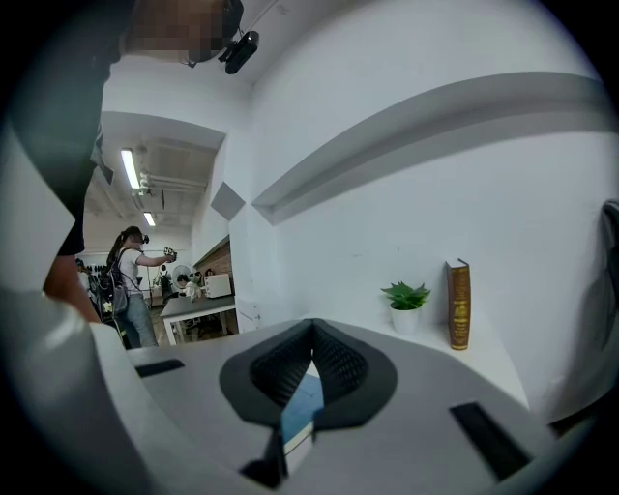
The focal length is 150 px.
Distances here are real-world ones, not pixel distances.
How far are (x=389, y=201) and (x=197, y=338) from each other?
10.134 feet

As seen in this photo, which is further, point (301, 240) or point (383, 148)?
point (301, 240)

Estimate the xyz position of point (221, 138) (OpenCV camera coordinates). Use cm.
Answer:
(-76.0, -91.9, 93.5)

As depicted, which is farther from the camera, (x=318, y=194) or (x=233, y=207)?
(x=233, y=207)

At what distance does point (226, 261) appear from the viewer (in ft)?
6.044

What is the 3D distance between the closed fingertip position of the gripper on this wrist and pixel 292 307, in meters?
0.858

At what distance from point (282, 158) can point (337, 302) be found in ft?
2.504

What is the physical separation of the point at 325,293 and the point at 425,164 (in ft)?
2.267

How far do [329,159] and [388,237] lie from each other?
0.420 m

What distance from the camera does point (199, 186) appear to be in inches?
93.96

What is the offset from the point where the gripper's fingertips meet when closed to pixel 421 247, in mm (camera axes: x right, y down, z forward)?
(378, -58, 323)

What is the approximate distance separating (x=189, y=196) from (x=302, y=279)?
12.727 ft

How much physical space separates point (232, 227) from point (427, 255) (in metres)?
1.249

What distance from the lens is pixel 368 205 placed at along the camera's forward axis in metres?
0.553

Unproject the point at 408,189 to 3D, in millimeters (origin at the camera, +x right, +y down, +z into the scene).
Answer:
(344, -208, 444)

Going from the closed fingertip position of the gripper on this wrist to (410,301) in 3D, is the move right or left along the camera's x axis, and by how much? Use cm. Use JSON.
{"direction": "right", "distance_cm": 31.8}

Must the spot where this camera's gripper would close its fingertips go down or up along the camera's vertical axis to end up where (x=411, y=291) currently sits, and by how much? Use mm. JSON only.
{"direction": "down", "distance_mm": 94}

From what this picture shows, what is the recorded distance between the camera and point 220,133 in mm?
883

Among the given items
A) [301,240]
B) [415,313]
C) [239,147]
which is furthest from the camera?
[239,147]

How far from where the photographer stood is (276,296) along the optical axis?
36.33 inches

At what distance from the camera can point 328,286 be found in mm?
699

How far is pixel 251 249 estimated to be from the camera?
2.865ft

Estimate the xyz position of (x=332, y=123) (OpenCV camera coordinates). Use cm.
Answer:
(7.8, -48.1, 45.7)

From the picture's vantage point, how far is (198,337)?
1.875m

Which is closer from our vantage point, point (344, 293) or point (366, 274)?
point (366, 274)

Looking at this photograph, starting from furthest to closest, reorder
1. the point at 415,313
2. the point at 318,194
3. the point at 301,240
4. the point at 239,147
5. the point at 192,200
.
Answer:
the point at 192,200, the point at 239,147, the point at 301,240, the point at 318,194, the point at 415,313

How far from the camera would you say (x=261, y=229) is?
944mm
